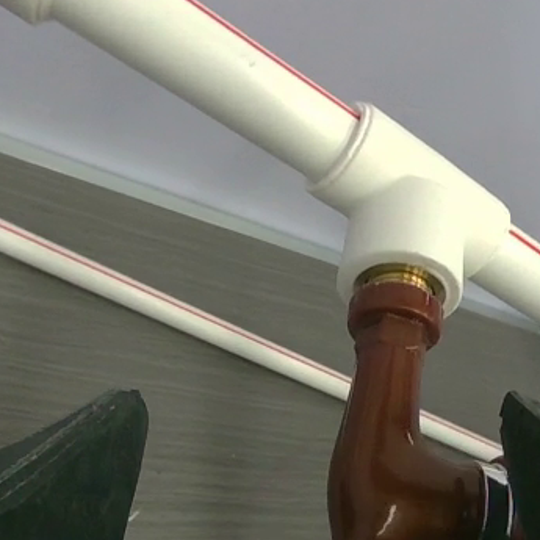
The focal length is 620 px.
the faucet @ (414, 511) side-to-side offset (metres; use signs: + is left): -0.022
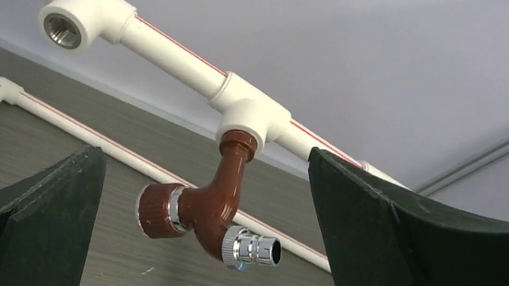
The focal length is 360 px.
the copper-coloured faucet @ (171, 210) side-to-side offset (metres; positive means left): 0.024
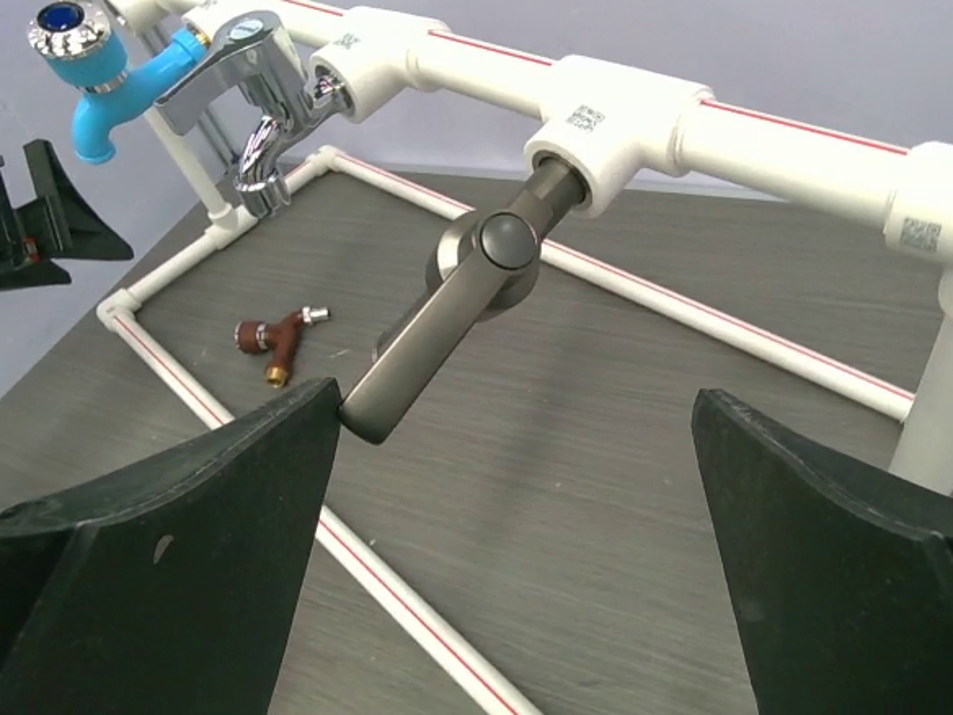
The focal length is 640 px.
the chrome faucet @ (252, 57) side-to-side offset (metres; positive means left): 0.111
